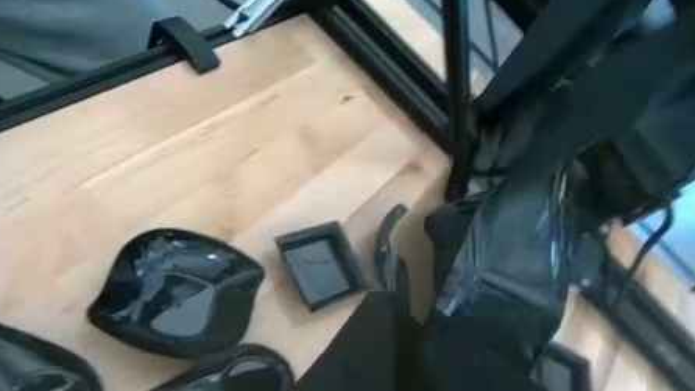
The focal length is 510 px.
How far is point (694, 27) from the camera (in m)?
0.110
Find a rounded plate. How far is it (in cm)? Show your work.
Location: (176, 281)
Endpoints: (110, 272), (249, 316)
Size in the image = √((249 − 110)² + (316 − 272)²) = 146 px
Actual size ≈ 8.9 cm
Depth = focal length × actual size ÷ size in the image = 510 × 8.9 ÷ 146 = 31.1 cm
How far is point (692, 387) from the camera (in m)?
0.541
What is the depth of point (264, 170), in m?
0.416
